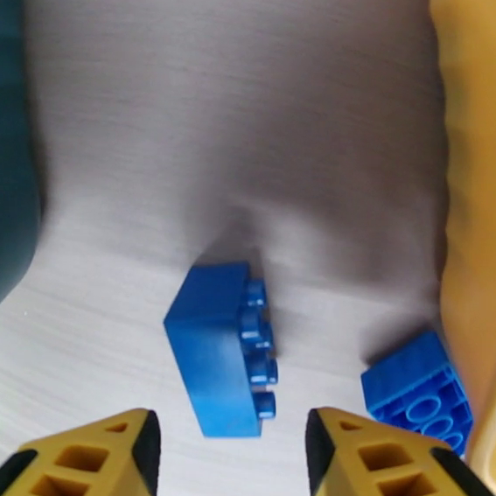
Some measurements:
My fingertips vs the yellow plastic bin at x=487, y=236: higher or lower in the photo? lower
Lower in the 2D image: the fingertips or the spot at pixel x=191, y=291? the fingertips
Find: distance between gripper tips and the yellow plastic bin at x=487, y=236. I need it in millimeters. 75 millimeters
